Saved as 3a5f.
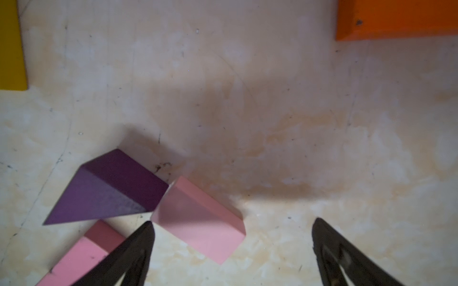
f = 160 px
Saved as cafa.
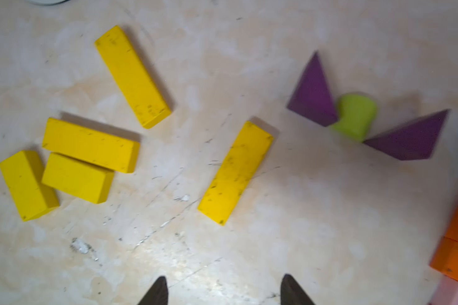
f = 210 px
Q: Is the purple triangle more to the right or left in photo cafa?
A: Right
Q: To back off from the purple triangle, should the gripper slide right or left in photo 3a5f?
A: Right
